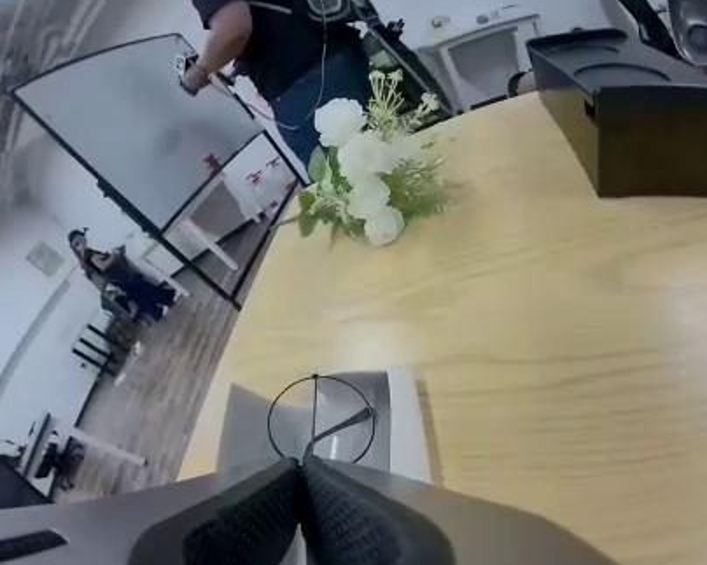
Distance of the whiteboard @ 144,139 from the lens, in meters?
0.982 m.
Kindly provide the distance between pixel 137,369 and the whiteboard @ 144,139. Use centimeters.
284.4 cm.
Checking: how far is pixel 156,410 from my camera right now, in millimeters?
1740 mm.
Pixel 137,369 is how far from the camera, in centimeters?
246.2 cm.
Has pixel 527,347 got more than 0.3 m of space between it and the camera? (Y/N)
N.
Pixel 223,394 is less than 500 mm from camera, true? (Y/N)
Y.
